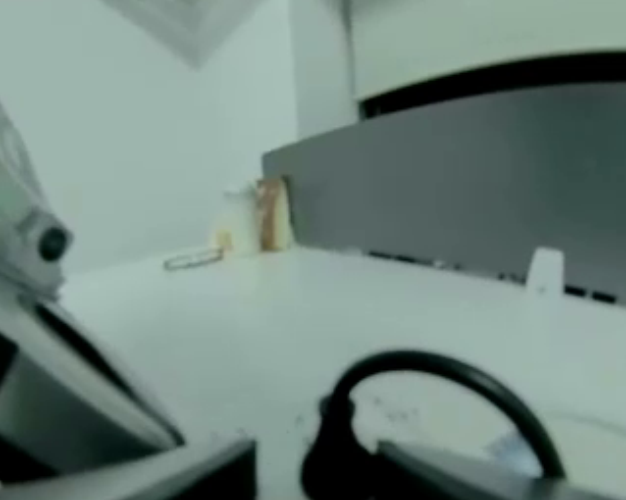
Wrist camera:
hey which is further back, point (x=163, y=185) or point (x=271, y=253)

point (x=163, y=185)

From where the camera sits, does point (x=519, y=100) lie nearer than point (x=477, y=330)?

nope

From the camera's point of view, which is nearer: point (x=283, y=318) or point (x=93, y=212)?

point (x=283, y=318)

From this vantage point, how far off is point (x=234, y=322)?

31.8 cm

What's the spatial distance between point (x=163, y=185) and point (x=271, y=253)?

89.8 cm

